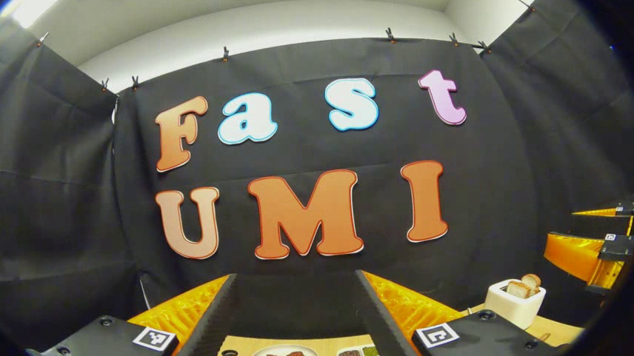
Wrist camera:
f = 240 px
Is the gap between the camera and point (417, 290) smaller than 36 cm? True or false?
False

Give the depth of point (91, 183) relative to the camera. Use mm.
About 668 mm

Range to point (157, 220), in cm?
About 89.0 cm

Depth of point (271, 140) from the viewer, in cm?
About 85.6 cm

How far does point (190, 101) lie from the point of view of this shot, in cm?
About 93.3 cm

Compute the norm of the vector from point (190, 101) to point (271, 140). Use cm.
About 48.6 cm

